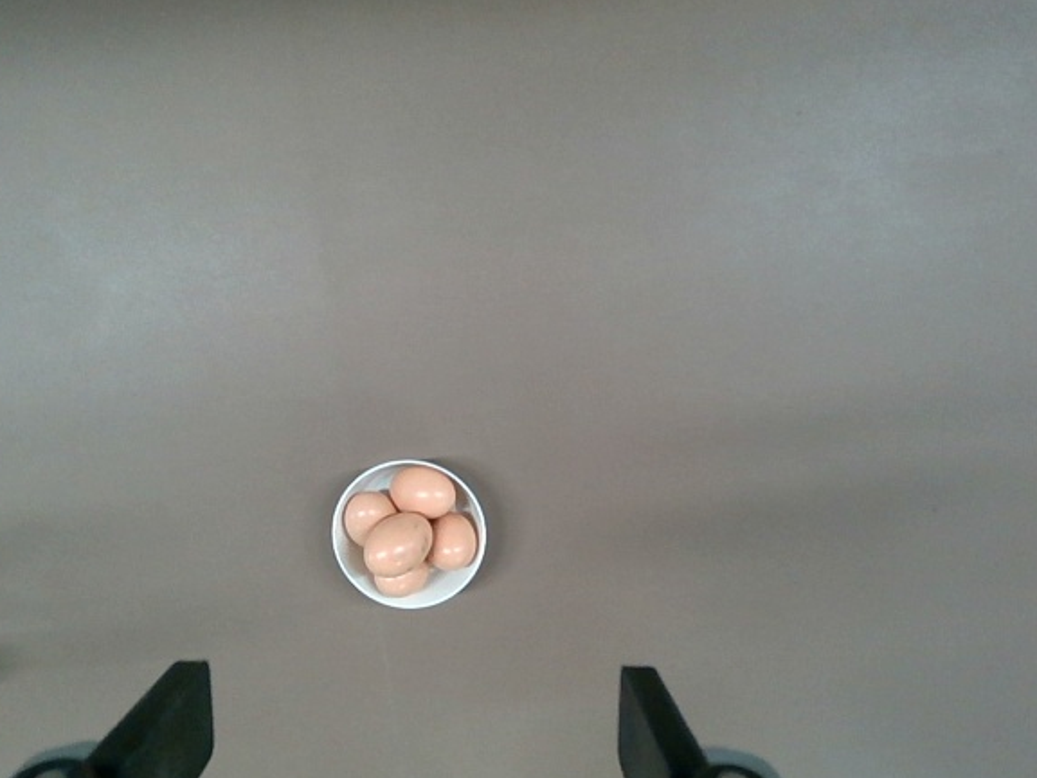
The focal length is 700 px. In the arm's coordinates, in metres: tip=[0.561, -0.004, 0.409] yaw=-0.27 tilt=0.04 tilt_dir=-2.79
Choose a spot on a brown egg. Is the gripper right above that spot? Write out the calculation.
Brown egg: pixel (396, 546)
Where the gripper would land: (465, 429)
Offset right in the image ≈ -0.050 m
Offset up in the image ≈ -0.075 m
Image right, in the arm's axes = (cos(yaw), sin(yaw)) = (cos(-0.27), sin(-0.27)) = (0.964, -0.267)
Image up, in the arm's axes = (-sin(yaw), cos(yaw)) = (0.267, 0.964)
Move = offset right × image right + offset up × image up = -0.050 × (0.964, -0.267) + (-0.075) × (0.267, 0.964) = (-0.068, -0.059) m
New position = tip + move = (0.561, -0.004) + (-0.068, -0.059) = (0.493, -0.063) m
Length of the move = √((-0.068)² + (-0.059)²) = 0.090 m
Lined up (within 0.02 m)? 0.090 ≥ 0.02, so no
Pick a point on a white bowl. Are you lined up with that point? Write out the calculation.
White bowl: pixel (445, 586)
Where the gripper would land: (465, 429)
Offset right in the image ≈ -0.016 m
Offset up in the image ≈ -0.118 m
Image right, in the arm's axes = (cos(yaw), sin(yaw)) = (cos(-0.27), sin(-0.27)) = (0.964, -0.267)
Image up, in the arm's axes = (-sin(yaw), cos(yaw)) = (0.267, 0.964)
Move = offset right × image right + offset up × image up = -0.016 × (0.964, -0.267) + (-0.118) × (0.267, 0.964) = (-0.047, -0.109) m
New position = tip + move = (0.561, -0.004) + (-0.047, -0.109) = (0.514, -0.113) m
Length of the move = √((-0.047)² + (-0.109)²) = 0.119 m
Lined up (within 0.02 m)? 0.119 ≥ 0.02, so no
